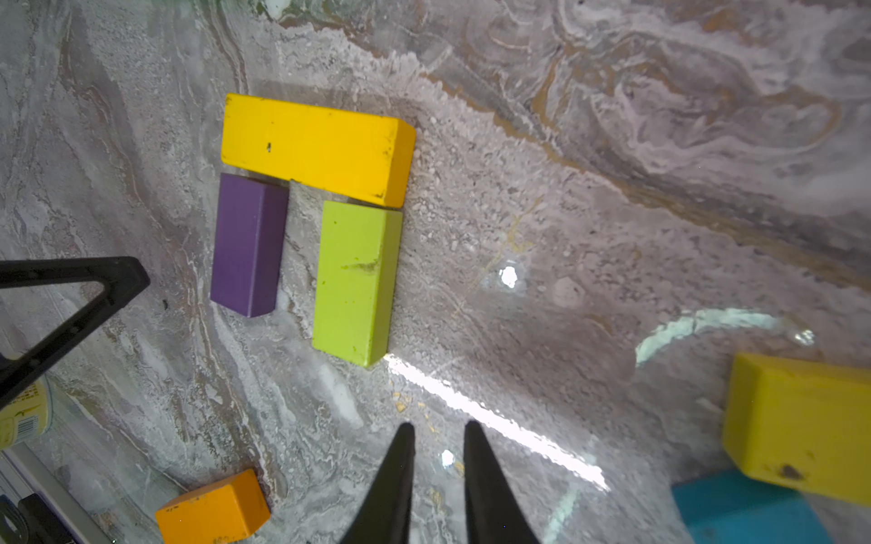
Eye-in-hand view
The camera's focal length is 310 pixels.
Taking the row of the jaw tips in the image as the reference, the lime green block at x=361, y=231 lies above it.
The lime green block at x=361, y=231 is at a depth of 12cm.
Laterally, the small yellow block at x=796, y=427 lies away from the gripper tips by 9cm right.
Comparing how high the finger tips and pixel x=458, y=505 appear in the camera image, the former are higher.
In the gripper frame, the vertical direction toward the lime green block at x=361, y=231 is up.
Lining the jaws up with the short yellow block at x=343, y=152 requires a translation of 4cm left and 7cm up.
